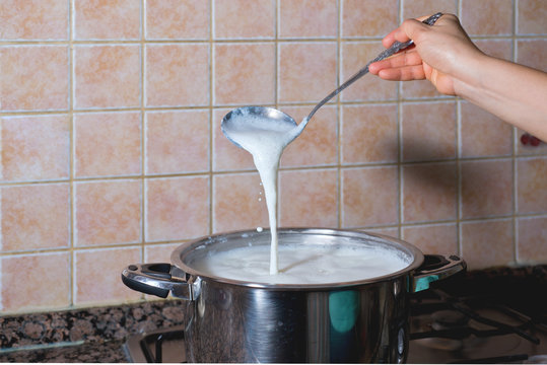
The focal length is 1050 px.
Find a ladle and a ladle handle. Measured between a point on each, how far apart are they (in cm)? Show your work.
Ladle: pixel (285, 120), depth ≈ 119.1 cm
Ladle handle: pixel (365, 68), depth ≈ 112.4 cm
Offset in the image plane ≈ 9.9 cm
Depth offset = 119.1 − 112.4 = 6.7 cm
Distance = √(offset in the image plane² + depth offset²) = √(9.9² + 6.7²) = 12.0 cm
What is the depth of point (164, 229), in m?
1.280
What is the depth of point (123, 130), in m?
1.253
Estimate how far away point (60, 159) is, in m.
1.233
